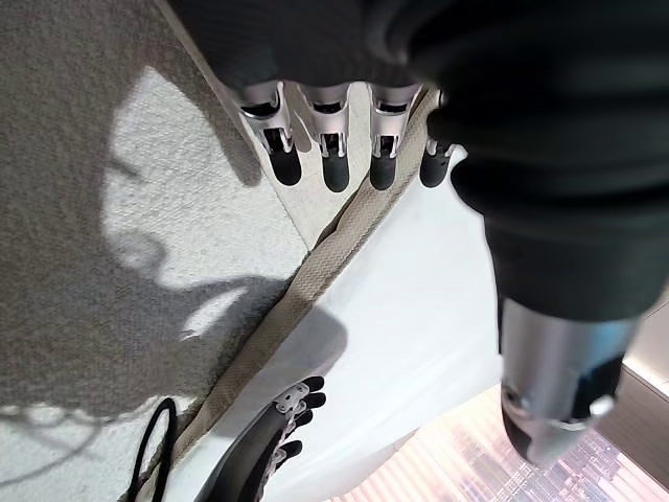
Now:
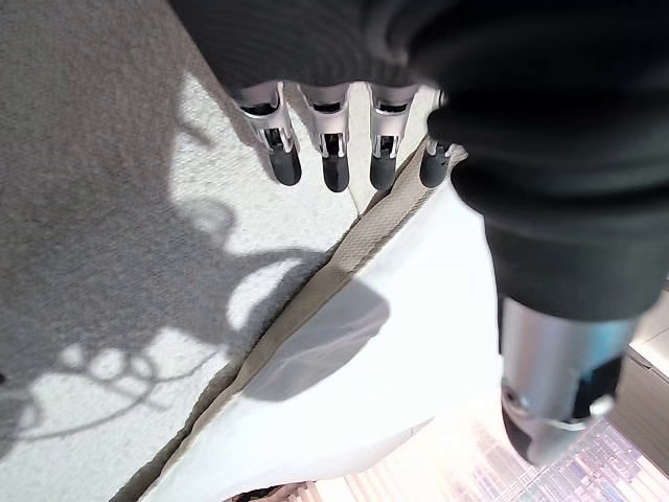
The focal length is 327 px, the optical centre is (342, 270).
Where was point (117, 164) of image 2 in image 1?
[59, 220]
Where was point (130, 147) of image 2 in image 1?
[70, 208]
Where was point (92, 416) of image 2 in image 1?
[44, 466]
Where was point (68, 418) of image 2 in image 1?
[19, 470]
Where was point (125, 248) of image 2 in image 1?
[70, 300]
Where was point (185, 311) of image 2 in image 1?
[135, 355]
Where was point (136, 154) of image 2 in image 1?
[77, 213]
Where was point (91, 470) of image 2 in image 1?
out of view
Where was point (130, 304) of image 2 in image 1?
[77, 354]
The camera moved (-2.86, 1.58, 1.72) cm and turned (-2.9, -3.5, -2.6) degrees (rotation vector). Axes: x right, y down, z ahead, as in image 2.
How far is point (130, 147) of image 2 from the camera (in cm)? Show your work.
In image 1: (70, 208)
Lens distortion: small
Corrected for the turn = (70, 208) rotated by (2.9, 3.5, 2.6) degrees = (103, 183)
Disparity in y = 183 - 147 = 36 px
Pixels from centre = 183 - 270 = -87 px
Depth = (focal length × move down - pixels from centre × move ahead) / disparity = (327 × 1.58 - (-87) × 1.72) / 36 = (516.66 - (-149.64)) / 36 = 666.3 / 36 = 18.5 cm
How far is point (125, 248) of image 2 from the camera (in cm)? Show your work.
In image 1: (70, 300)
Lens distortion: small
Corrected for the turn = (70, 300) rotated by (2.9, 3.5, 2.6) degrees = (102, 271)
Disparity in x = 102 - 125 = -23 px
Pixels from centre = 102 - 342 = -240 px
Depth = (focal length × move right - pixels from centre × move ahead) / disparity = (327 × (-2.86) - (-240) × 1.72) / (-23) = (-935.22 - (-412.8)) / (-23) = -522.42 / (-23) = 22.7 cm
